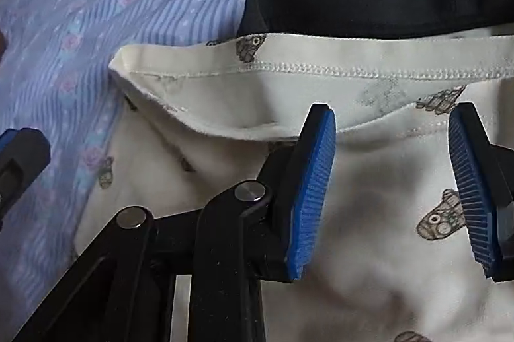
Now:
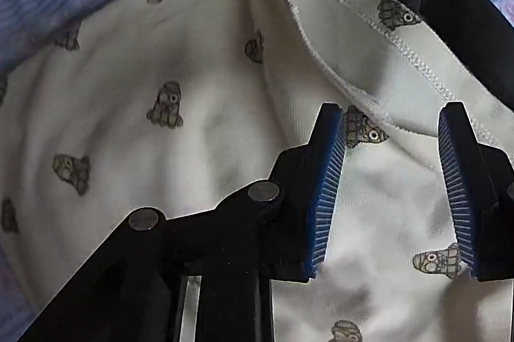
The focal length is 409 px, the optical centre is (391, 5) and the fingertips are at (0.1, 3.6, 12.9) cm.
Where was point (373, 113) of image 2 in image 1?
[281, 135]
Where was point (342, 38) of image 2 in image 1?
[233, 98]
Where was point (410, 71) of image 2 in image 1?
[285, 79]
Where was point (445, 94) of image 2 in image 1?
[328, 74]
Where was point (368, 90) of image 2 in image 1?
[267, 120]
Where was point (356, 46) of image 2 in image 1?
[243, 95]
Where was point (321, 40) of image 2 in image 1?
[220, 114]
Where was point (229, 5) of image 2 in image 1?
[152, 145]
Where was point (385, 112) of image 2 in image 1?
[289, 125]
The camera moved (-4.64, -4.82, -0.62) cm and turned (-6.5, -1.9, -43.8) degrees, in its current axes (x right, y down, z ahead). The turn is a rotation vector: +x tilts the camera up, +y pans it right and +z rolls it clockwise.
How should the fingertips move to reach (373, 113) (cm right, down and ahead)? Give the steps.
Same point in image 1: (281, 135)
Lens distortion: noticeable, but triangulation still works here
With the camera's turn undone = (281, 135) rotated by (6.5, 1.9, 43.8) degrees = (255, -15)
Shift in y = -15 - 113 = -128 px
Pixels from centre = -15 - 5 = -20 px
Depth = (focal length · move down - pixels from centre · move ahead) / shift = (409 · (-4.82) - (-20) · (-0.62)) / (-128) = (-1971.38 - 12.4) / (-128) = -1983.78 / (-128) = 15.5 cm
Right of the camera = (x - centre x) · depth / focal length = (373 - 391) · 15.5 / 409 = -0.7 cm
Down from the camera = (y - centre y) · depth / focal length = (113 - 5) · 15.5 / 409 = 4.1 cm
Offset = (right, down, depth) - fingertips = (-0.7, 4.1, 15.5) - (0.1, 3.6, 12.9) = (-0.8, 0.5, 2.6) cm
Between the fingers? no
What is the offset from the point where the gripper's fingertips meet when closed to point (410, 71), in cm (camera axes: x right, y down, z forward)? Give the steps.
Same point in image 1: (285, 79)
Lens distortion: small
With the camera's turn undone = (285, 79) rotated by (6.5, 1.9, 43.8) degrees = (294, -52)
Shift in y = -52 - 71 = -123 px
Pixels from centre = -52 - 5 = -57 px
Depth = (focal length · move down - pixels from centre · move ahead) / shift = (409 · (-4.82) - (-57) · (-0.62)) / (-123) = (-1971.38 - 35.34) / (-123) = -2006.72 / (-123) = 16.3 cm
Right of the camera = (x - centre x) · depth / focal length = (410 - 391) · 16.3 / 409 = 0.8 cm
Down from the camera = (y - centre y) · depth / focal length = (71 - 5) · 16.3 / 409 = 2.6 cm
Offset = (right, down, depth) - fingertips = (0.8, 2.6, 16.3) - (0.1, 3.6, 12.9) = (0.7, -1.0, 3.4) cm
Between the fingers? no
